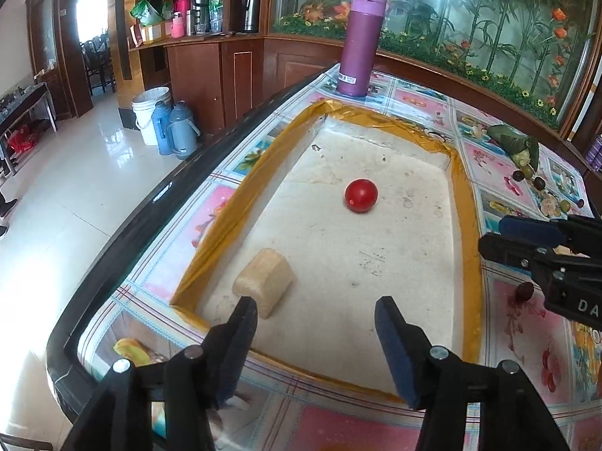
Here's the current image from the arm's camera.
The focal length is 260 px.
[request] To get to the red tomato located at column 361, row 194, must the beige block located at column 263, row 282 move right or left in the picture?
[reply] right
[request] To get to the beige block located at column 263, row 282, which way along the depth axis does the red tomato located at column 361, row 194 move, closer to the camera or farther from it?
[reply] closer
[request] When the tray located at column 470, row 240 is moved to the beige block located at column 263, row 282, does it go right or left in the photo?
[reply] left
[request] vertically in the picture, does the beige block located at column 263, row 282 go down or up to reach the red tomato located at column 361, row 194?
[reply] up
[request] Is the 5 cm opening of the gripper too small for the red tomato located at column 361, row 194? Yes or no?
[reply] no
